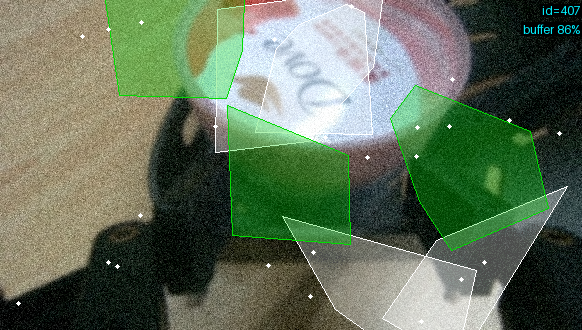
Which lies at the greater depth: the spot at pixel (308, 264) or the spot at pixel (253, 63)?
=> The spot at pixel (308, 264)
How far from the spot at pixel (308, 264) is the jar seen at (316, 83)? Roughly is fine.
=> 8 cm
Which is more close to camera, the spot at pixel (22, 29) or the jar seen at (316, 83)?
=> The jar seen at (316, 83)
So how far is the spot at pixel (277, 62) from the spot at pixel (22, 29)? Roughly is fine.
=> 23 cm
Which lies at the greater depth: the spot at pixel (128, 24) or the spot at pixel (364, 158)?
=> The spot at pixel (128, 24)
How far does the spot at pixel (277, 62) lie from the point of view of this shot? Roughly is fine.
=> 9 cm
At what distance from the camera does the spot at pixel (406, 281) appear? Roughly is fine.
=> 13 cm
